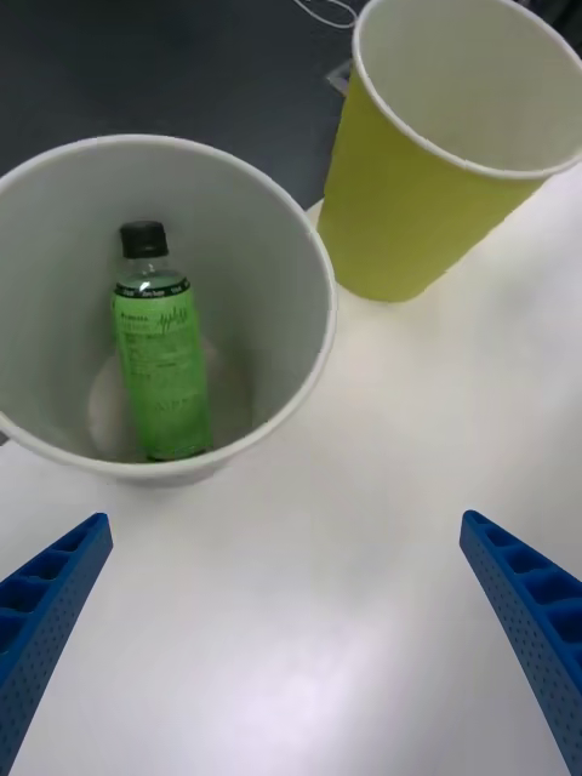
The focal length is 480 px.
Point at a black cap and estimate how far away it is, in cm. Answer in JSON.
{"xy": [136, 238], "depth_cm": 32.2}
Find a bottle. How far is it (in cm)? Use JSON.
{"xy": [154, 317], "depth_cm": 32.1}
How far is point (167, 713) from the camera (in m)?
0.39
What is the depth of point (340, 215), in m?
0.48
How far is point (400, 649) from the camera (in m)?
0.43
